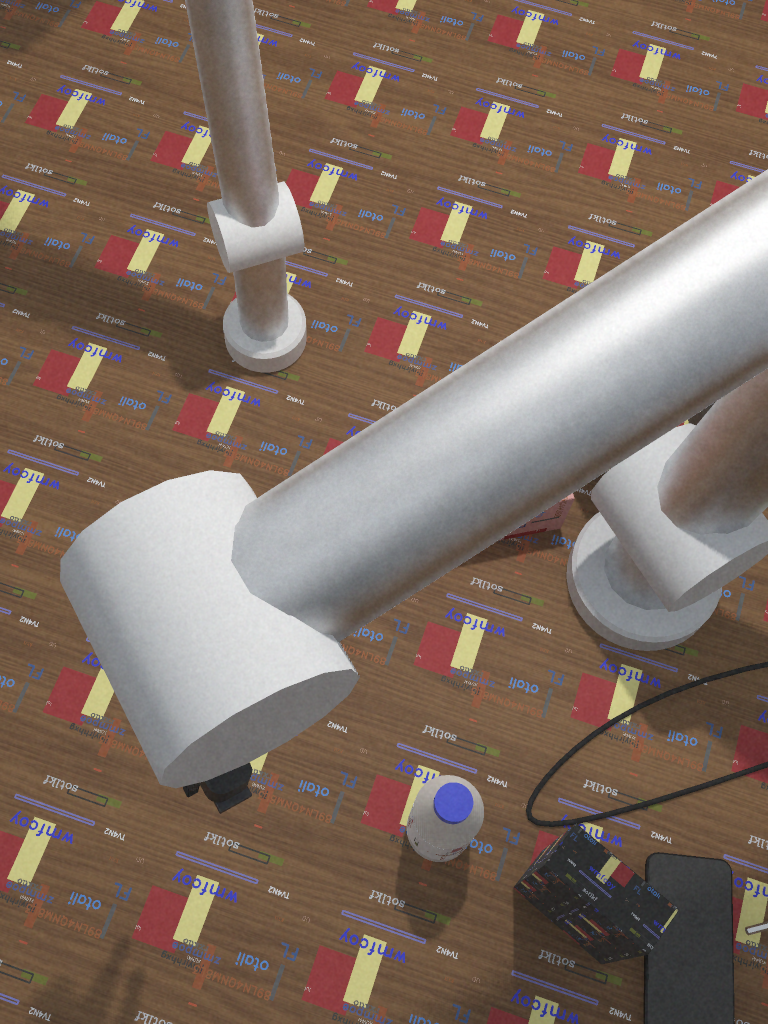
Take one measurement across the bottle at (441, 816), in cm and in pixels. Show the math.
Physical size ≈ 5.5 cm
Edge pixels: (414, 803), (476, 834)
Apparent size = √((476 − 414)² + (834 − 803)²) = 69 px
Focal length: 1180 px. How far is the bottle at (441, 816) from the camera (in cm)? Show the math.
Distance from the camera = focal length × physical size / apparent size = 1180 × 5.5 / 69 = 94.1 cm
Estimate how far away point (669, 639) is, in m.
1.079
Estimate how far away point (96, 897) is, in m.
1.000
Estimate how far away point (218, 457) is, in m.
1.168
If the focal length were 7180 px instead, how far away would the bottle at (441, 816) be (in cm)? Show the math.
Distance from the camera = focal length × physical size / apparent size = 7180 × 5.5 / 69 = 572.3 cm
